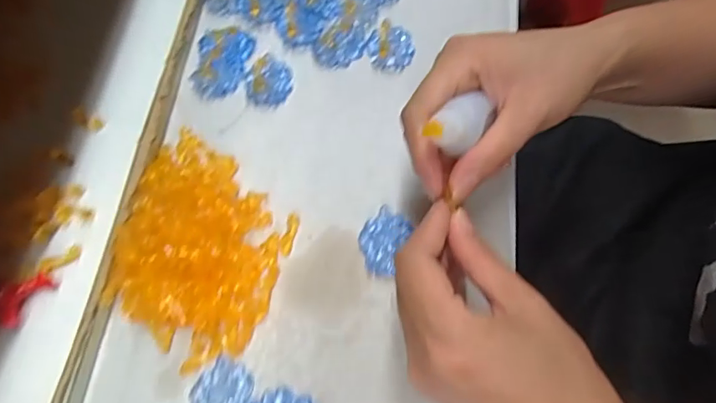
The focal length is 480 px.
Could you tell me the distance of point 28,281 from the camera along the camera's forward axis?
24.6 centimetres

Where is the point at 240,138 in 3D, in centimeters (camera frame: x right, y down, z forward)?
(-7.4, -4.0, 30.3)

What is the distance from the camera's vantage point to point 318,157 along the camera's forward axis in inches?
11.77

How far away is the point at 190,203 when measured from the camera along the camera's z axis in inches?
10.66

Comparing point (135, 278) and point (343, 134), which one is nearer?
point (135, 278)

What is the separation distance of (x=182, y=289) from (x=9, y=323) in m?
0.089

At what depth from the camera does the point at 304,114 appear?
0.312m

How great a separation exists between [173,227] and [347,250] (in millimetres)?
95

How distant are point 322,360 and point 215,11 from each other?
9.97 inches

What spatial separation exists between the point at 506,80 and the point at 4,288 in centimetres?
26.8

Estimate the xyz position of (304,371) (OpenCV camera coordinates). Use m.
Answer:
(-0.028, 0.088, 0.247)

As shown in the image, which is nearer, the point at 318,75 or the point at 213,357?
the point at 213,357

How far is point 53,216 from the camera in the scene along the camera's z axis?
26.5 centimetres

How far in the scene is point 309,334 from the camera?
25.4cm

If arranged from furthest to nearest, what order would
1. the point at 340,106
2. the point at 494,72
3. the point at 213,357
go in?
the point at 340,106, the point at 213,357, the point at 494,72

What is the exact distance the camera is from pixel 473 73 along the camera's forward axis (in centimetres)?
22.3

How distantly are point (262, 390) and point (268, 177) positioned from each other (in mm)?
121

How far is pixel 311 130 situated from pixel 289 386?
6.03 inches

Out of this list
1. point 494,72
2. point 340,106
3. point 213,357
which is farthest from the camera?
point 340,106

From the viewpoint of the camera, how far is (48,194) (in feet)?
0.883

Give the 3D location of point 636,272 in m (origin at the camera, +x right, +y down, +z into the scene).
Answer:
(0.182, 0.047, 0.313)

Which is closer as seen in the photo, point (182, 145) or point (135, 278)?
point (135, 278)

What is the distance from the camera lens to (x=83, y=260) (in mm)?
259
